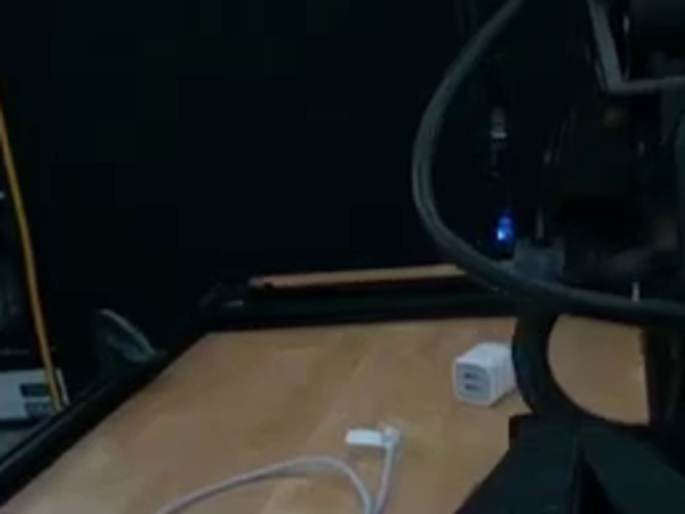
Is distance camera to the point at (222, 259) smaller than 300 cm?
yep

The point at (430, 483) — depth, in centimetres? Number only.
50.0

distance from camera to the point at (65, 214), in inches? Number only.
61.9

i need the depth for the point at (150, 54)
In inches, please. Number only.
55.3

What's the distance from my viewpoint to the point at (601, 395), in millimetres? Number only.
586

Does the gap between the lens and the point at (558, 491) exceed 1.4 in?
yep

